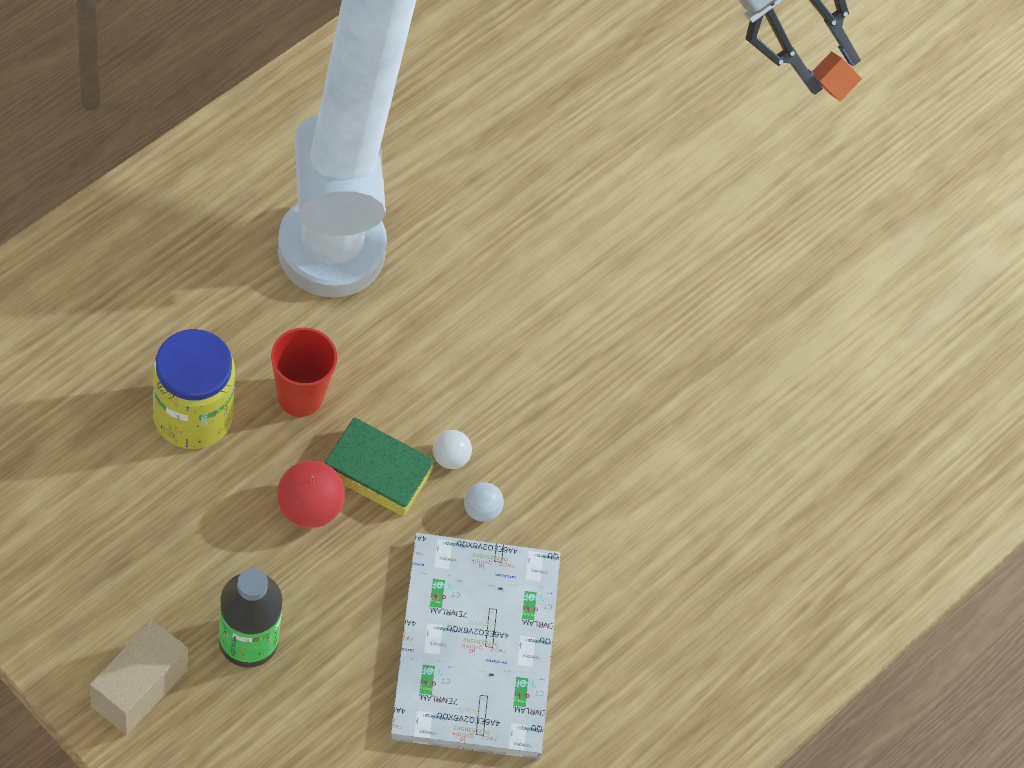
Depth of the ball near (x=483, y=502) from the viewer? 9.4ft
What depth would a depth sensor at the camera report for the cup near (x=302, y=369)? 9.6ft
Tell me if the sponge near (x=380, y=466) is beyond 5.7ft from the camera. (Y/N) Y
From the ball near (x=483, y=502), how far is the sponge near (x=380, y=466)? 0.4ft
